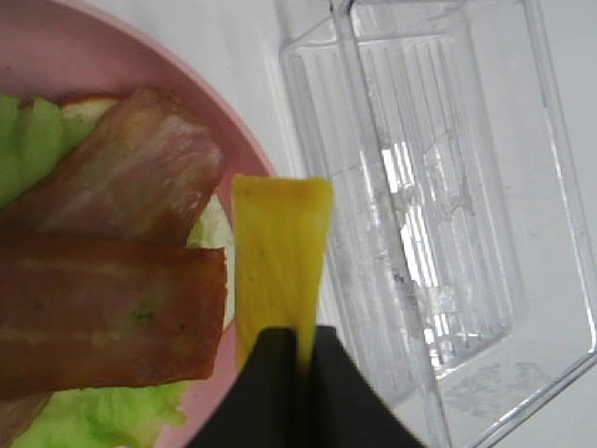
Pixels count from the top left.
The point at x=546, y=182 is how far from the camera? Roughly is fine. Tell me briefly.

From the lens, the point at x=546, y=182 is about 13 inches away.

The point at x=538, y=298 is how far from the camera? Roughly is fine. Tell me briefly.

From the lens, the point at x=538, y=298 is about 15 inches away.

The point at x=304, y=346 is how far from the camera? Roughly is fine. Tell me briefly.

From the lens, the point at x=304, y=346 is about 4 inches away.

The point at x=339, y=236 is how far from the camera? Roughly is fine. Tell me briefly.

From the lens, the point at x=339, y=236 is about 11 inches away.

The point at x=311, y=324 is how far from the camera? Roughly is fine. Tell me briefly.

From the lens, the point at x=311, y=324 is about 5 inches away.

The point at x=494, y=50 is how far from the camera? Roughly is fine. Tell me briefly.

From the lens, the point at x=494, y=50 is about 14 inches away.

